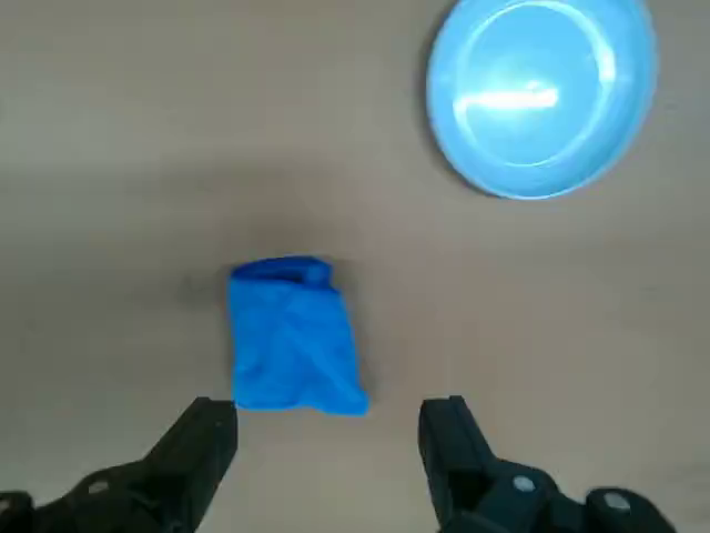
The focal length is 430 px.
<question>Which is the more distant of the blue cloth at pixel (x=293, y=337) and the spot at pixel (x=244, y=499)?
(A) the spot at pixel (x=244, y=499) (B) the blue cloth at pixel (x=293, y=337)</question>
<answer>A</answer>
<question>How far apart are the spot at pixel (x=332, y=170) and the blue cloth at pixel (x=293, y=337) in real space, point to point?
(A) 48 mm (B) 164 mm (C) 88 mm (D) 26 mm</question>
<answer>B</answer>
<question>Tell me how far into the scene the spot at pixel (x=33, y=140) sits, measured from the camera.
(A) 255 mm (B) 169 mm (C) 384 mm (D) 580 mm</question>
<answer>C</answer>
